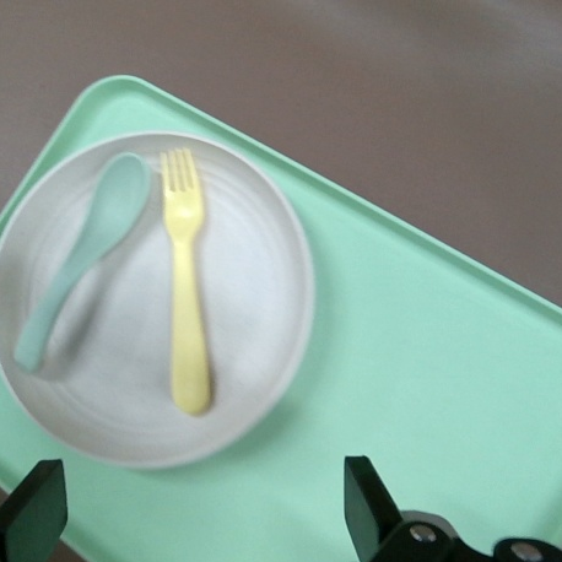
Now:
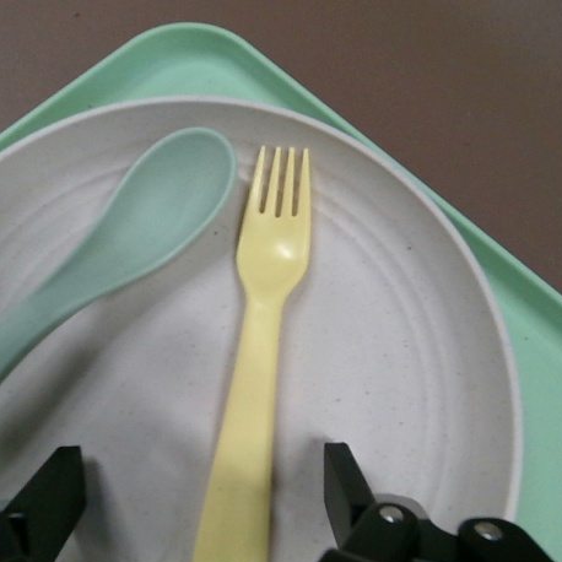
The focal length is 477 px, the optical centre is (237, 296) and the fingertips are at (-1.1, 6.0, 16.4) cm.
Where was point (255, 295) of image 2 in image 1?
[176, 239]
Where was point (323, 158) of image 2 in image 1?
[198, 151]
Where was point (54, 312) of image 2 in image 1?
[74, 274]
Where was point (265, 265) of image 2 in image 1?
[179, 221]
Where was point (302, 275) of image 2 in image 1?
[200, 222]
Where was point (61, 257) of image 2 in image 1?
[72, 243]
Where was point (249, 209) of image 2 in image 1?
[165, 189]
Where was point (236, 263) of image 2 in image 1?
[164, 222]
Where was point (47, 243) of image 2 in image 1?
[63, 238]
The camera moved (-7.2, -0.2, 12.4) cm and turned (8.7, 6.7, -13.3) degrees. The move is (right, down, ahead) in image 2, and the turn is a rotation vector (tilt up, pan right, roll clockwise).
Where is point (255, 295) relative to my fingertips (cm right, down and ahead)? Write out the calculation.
In image 1: (176, 239)
Lens distortion: small
With the camera's turn undone = (176, 239) rotated by (-8.7, -6.7, 13.3) degrees = (126, 292)
Parallax in x = 126 − 255 = -129 px
Pixels from centre = 126 − 237 = -111 px
Depth = (focal length × move right − pixels from centre × move ahead) ÷ parallax = (477 × (-7.2) − (-111) × 12.4) ÷ (-129) = (-3434.4 − (-1376.4)) ÷ (-129) = -2058 ÷ (-129) = 16.0 cm
Right of the camera = (x − centre x) × depth ÷ focal length = (255 − 237) × 16.0 ÷ 477 = 0.6 cm
Down from the camera = (y − centre y) × depth ÷ focal length = (295 − 296) × 16.0 ÷ 477 = 0.0 cm
From the fingertips = (right, down, depth) − fingertips = (0.6, 0.0, 16.0) − (-1.1, 6.0, 16.4) = (1.7, -6.0, -0.4) cm
Between the fingers? no
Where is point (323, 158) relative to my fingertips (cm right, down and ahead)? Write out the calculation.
In image 1: (198, 151)
Lens distortion: small
With the camera's turn undone = (198, 151) rotated by (-8.7, -6.7, 13.3) degrees = (169, 214)
Parallax in x = 169 − 323 = -154 px
Pixels from centre = 169 − 237 = -68 px
Depth = (focal length × move right − pixels from centre × move ahead) ÷ parallax = (477 × (-7.2) − (-68) × 12.4) ÷ (-154) = (-3434.4 − (-843.2)) ÷ (-154) = -2591.2 ÷ (-154) = 16.8 cm
Right of the camera = (x − centre x) × depth ÷ focal length = (323 − 237) × 16.8 ÷ 477 = 3.0 cm
Down from the camera = (y − centre y) × depth ÷ focal length = (158 − 296) × 16.8 ÷ 477 = -4.9 cm
From the fingertips = (right, down, depth) − fingertips = (3.0, -4.9, 16.8) − (-1.1, 6.0, 16.4) = (4.1, -10.9, 0.4) cm
Between the fingers? no
